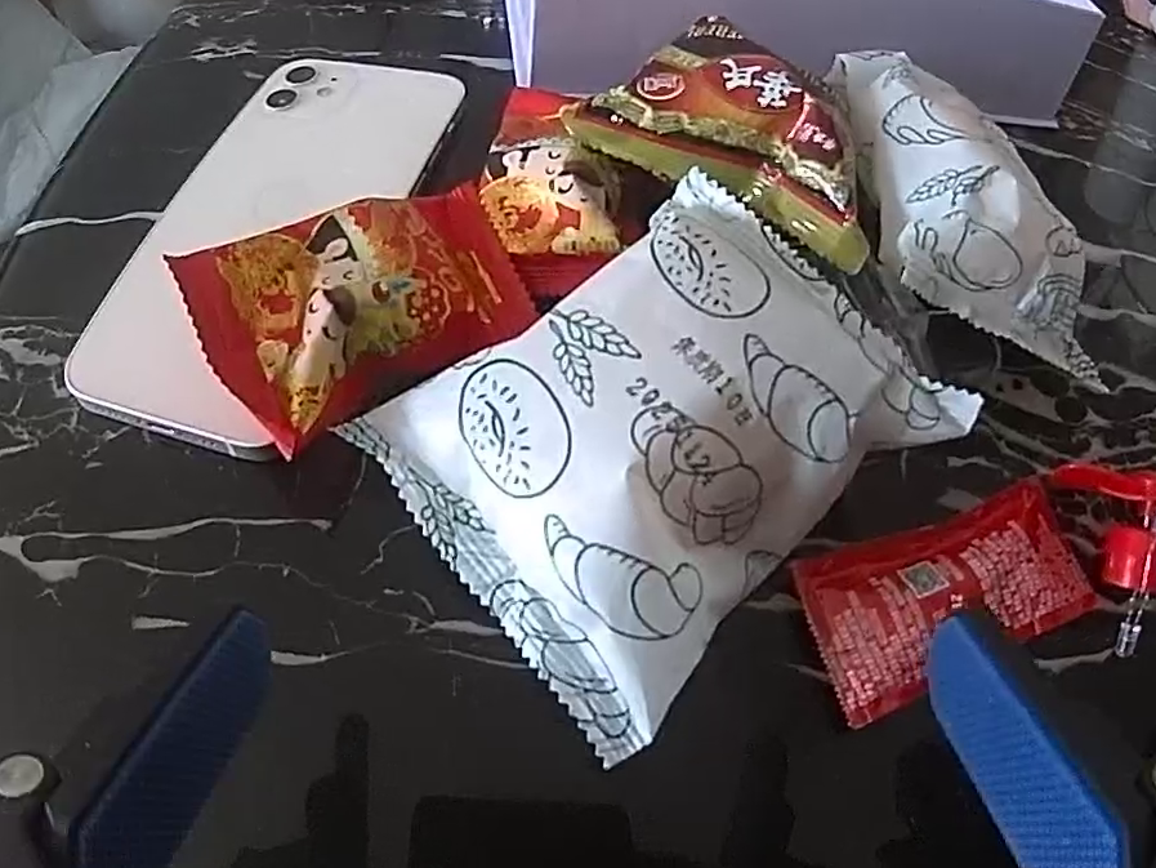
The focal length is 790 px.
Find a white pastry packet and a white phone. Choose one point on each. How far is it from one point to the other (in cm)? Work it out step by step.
White pastry packet: pixel (615, 471), depth ≈ 13.4 cm
White phone: pixel (329, 134), depth ≈ 22.2 cm
Gap across the image ≈ 12.2 cm
Depth gap = 22.2 - 13.4 = 8.8 cm
Straight-line distance = sqrt(gap across the image^2 + depth gap^2) = sqrt(12.2^2 + 8.8^2) = 15.0 cm
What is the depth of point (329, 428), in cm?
16.0
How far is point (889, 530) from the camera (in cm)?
17.4
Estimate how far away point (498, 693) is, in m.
0.14
